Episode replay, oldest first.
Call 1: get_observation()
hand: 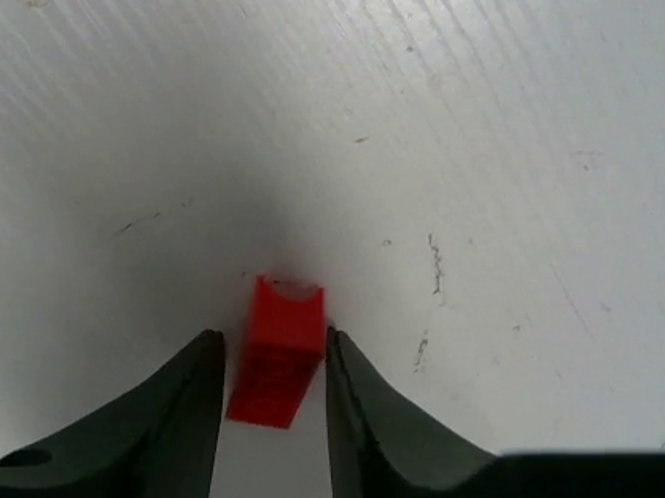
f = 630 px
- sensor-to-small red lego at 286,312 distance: 0.140 m.
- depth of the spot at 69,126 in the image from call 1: 0.126 m.
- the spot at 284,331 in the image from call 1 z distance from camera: 0.136 m.
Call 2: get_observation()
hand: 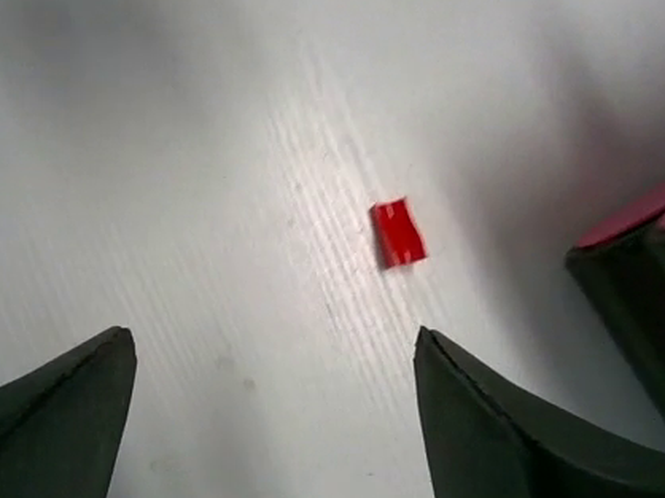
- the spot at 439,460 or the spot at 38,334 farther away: The spot at 38,334.
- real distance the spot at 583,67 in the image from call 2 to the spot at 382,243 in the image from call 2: 0.147 m.
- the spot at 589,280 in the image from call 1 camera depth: 0.153 m.
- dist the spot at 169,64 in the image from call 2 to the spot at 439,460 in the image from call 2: 0.244 m.
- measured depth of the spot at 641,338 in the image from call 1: 0.160 m.
